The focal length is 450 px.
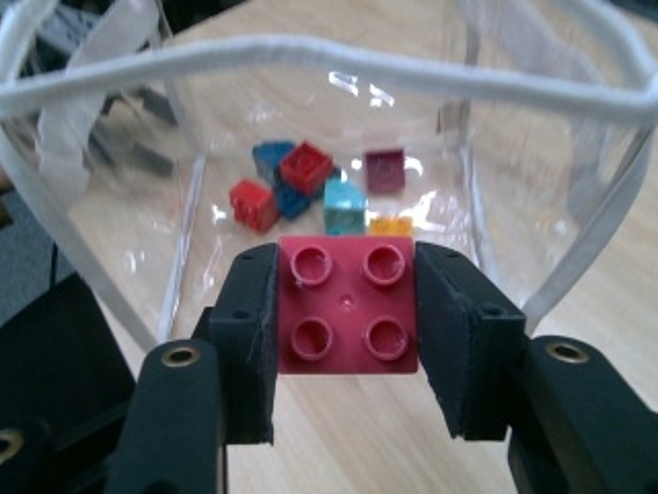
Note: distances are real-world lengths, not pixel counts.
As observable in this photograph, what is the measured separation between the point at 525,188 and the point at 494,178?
0.084 feet

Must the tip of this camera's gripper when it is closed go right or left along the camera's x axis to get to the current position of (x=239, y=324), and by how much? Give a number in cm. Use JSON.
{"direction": "left", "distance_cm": 1.8}

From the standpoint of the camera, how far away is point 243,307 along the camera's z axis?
7.7 cm

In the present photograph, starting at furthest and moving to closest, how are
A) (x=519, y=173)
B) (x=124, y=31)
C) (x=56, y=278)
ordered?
(x=56, y=278) → (x=519, y=173) → (x=124, y=31)

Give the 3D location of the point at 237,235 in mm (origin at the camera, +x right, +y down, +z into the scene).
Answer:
(-75, -9, 365)

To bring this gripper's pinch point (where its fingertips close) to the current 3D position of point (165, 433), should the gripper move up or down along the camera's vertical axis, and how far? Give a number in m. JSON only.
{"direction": "down", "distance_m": 0.016}

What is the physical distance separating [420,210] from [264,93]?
0.708 ft

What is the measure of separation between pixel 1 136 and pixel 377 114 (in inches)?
13.23

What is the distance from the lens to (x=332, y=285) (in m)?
0.114

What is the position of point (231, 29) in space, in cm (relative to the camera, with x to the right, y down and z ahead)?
(-11.7, -26.1, 53.0)

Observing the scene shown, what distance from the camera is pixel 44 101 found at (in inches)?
5.85

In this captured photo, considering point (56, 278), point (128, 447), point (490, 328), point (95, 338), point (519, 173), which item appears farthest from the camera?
point (56, 278)

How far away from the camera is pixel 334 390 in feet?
0.963

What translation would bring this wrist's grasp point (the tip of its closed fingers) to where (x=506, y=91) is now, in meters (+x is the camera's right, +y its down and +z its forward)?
(0.050, -0.053, 0.024)

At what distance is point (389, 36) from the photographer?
1.644 feet

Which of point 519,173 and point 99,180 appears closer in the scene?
point 519,173

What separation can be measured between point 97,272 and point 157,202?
0.185 metres

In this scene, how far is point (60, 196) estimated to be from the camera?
0.181 metres

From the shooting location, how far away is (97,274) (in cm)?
21.9

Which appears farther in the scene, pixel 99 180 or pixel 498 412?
pixel 99 180

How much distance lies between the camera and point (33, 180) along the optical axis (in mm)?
166

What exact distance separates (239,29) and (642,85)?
1.608 ft

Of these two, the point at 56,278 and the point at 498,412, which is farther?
the point at 56,278

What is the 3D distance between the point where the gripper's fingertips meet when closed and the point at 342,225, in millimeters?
238

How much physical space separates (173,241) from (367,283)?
0.949 ft

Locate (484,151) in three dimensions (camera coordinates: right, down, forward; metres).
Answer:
(0.136, -0.084, 0.399)

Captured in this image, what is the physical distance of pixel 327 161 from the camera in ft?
1.166
